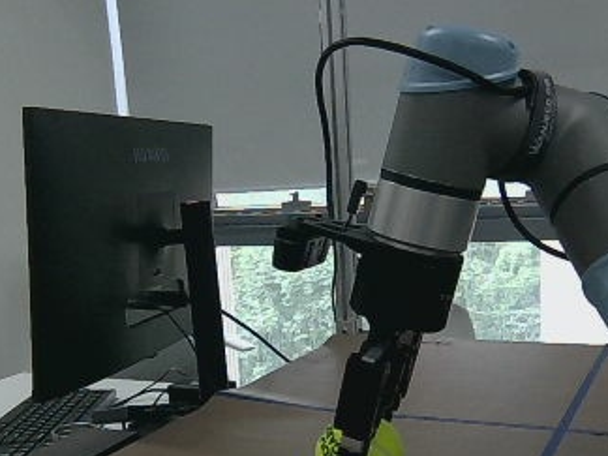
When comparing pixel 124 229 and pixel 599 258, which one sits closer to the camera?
pixel 599 258

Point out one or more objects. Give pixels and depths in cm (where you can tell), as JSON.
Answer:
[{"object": "dark monitor", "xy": [109, 258], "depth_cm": 104.8}, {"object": "keyboard", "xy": [36, 436]}]

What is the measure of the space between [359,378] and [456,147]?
16.7 centimetres

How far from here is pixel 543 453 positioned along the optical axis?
78.3cm

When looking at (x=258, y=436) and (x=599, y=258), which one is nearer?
(x=599, y=258)

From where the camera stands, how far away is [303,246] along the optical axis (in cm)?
62.6

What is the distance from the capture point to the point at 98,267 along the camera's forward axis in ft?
3.358

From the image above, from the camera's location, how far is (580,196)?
57.9 cm

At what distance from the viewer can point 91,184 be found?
3.305 feet

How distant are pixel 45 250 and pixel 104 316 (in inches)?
5.64

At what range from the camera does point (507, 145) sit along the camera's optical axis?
0.592 metres

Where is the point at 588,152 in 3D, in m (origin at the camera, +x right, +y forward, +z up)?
(0.187, 0.586, 0.049)

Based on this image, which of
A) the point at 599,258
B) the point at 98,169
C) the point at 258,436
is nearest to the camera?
the point at 599,258

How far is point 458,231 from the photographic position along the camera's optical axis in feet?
1.950

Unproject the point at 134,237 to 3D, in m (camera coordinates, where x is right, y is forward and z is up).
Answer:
(-0.216, 1.107, -0.012)

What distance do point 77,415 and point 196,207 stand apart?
397 millimetres

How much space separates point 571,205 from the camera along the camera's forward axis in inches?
22.96

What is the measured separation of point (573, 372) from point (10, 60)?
6.152 ft
